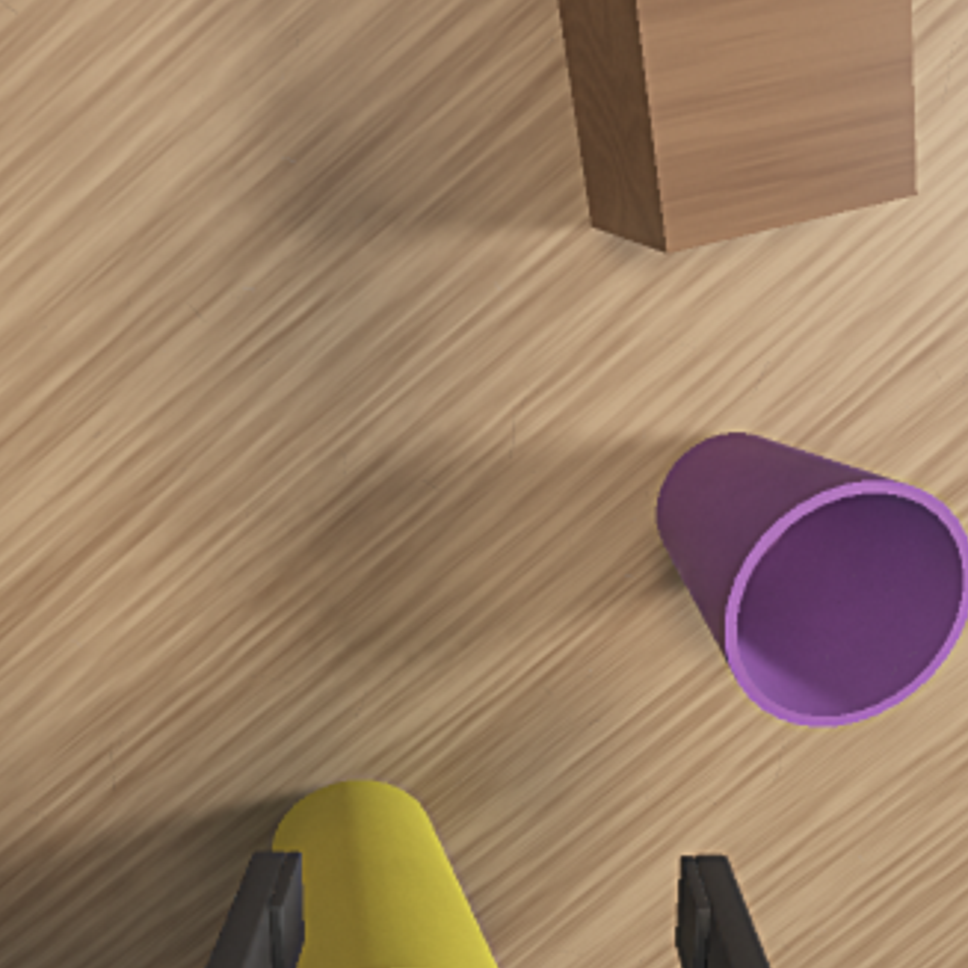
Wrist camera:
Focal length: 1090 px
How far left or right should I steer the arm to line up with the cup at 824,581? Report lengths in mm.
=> 96 millimeters to the right
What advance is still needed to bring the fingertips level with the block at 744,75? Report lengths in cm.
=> 9 centimeters
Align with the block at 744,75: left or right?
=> Right
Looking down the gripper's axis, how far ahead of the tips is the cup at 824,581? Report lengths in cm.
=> 14 centimeters
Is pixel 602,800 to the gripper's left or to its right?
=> Right
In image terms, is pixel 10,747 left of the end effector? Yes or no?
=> Yes
